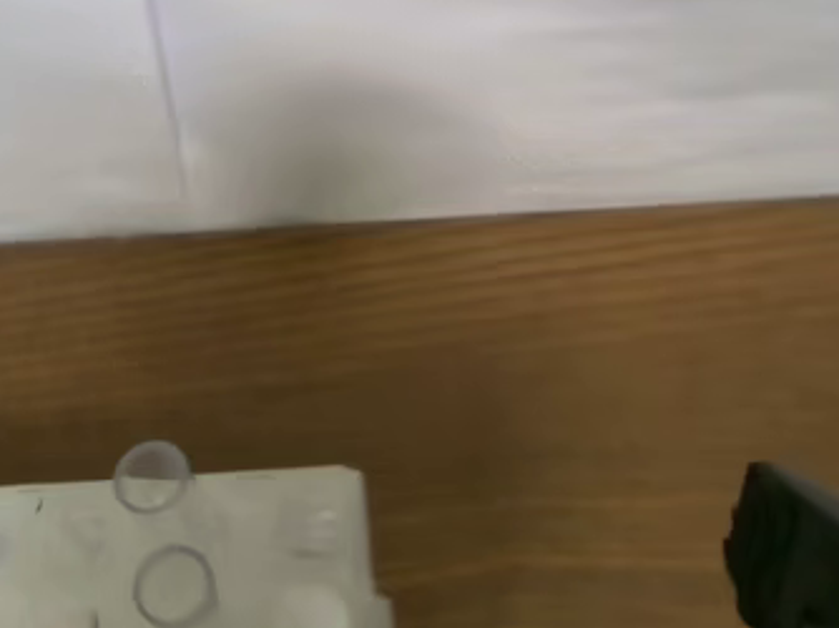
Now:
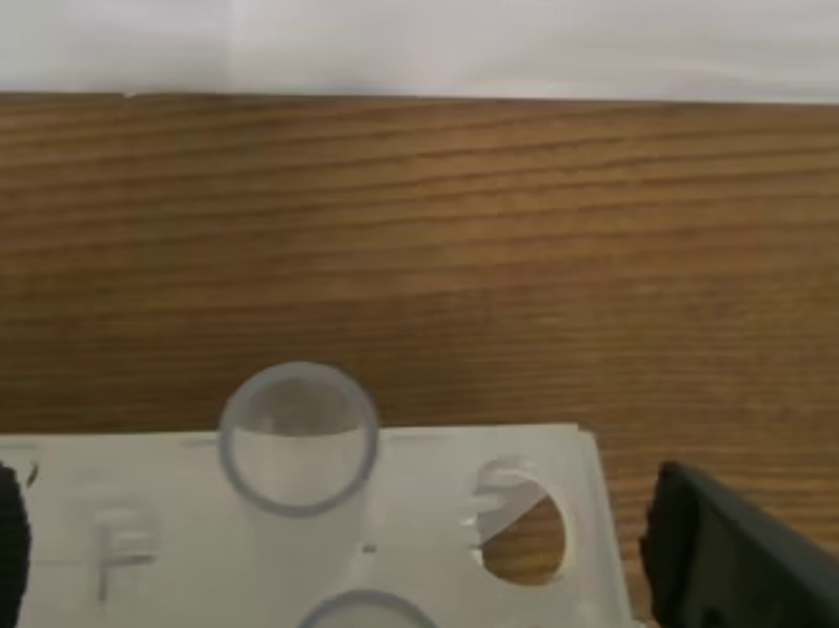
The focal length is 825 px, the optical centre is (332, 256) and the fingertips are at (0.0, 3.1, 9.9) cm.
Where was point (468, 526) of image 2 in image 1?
[285, 528]
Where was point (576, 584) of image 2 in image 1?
[338, 558]
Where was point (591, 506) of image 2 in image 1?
[353, 515]
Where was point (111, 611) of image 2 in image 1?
[94, 583]
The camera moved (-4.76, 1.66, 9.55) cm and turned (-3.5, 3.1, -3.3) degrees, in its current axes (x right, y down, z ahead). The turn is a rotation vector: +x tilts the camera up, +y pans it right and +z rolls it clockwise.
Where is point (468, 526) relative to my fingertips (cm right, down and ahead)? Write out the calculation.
Match in image 1: (285, 528)
Lens distortion: small
Corrected for the turn = (285, 528) rotated by (3.5, -3.1, 3.3) degrees = (227, 470)
Parallax in x = 227 - 468 = -241 px
Pixels from centre = 227 - 332 = -105 px
Depth = (focal length · move right - pixels from centre · move ahead) / parallax = (825 · (-4.76) - (-105) · 9.55) / (-241) = (-3927 - (-1002.75)) / (-241) = -2924.25 / (-241) = 12.1 cm
Right of the camera = (x - centre x) · depth / focal length = (468 - 332) · 12.1 / 825 = 2.0 cm
Down from the camera = (y - centre y) · depth / focal length = (526 - 256) · 12.1 / 825 = 4.0 cm
From the fingertips = (right, down, depth) - fingertips = (2.0, 4.0, 12.1) - (0.0, 3.1, 9.9) = (2.0, 0.9, 2.2) cm
Is that point where the fingertips would close? no
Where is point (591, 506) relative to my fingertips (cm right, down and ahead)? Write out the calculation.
Match in image 1: (353, 515)
Lens distortion: small
Corrected for the turn = (353, 515) rotated by (3.5, -3.1, 3.3) degrees = (295, 460)
Parallax in x = 295 - 591 = -296 px
Pixels from centre = 295 - 332 = -37 px
Depth = (focal length · move right - pixels from centre · move ahead) / parallax = (825 · (-4.76) - (-37) · 9.55) / (-296) = (-3927 - (-353.35)) / (-296) = -3573.65 / (-296) = 12.1 cm
Right of the camera = (x - centre x) · depth / focal length = (591 - 332) · 12.1 / 825 = 3.8 cm
Down from the camera = (y - centre y) · depth / focal length = (506 - 256) · 12.1 / 825 = 3.7 cm
From the fingertips = (right, down, depth) - fingertips = (3.8, 3.7, 12.1) - (0.0, 3.1, 9.9) = (3.8, 0.6, 2.2) cm
Is that point where the fingertips would close? no
